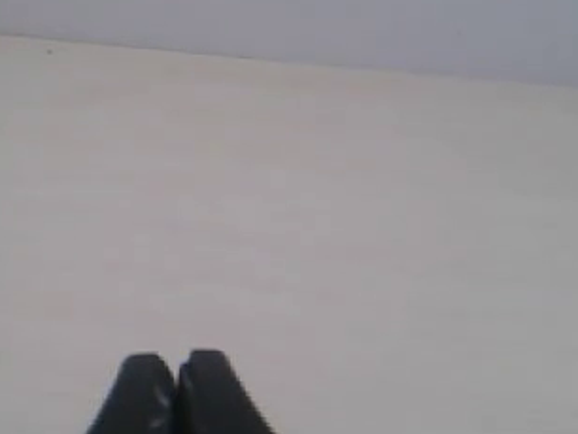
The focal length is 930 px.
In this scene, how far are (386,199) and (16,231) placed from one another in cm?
20.9

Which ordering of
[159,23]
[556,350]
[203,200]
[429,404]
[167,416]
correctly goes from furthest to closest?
[159,23], [203,200], [556,350], [429,404], [167,416]

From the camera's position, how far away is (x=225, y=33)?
66.8 centimetres

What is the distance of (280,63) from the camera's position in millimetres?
677

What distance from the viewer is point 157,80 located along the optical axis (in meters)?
0.630

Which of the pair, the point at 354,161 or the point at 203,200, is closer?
the point at 203,200

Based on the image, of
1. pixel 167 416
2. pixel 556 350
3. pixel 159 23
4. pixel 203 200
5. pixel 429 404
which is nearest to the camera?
pixel 167 416

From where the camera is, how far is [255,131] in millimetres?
587

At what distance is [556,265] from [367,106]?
181 mm

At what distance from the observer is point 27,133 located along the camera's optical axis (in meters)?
0.547

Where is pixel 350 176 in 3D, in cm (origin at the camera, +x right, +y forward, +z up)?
(3.6, 55.7, 2.4)

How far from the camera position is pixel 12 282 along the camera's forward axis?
43.3 cm

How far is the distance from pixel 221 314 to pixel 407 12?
31.1 centimetres

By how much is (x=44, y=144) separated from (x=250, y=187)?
12.6cm

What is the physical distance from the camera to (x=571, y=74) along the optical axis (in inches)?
27.14

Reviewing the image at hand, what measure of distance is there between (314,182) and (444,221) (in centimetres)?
7.5

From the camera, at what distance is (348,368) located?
1.379 feet

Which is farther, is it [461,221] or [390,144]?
[390,144]

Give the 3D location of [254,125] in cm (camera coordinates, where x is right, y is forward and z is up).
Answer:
(-2.2, 59.4, 5.8)

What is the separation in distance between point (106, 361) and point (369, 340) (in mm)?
121

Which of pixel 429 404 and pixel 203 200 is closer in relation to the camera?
pixel 429 404

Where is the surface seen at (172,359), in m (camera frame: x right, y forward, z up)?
(-0.051, 0.407, -0.062)

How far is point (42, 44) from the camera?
655 mm
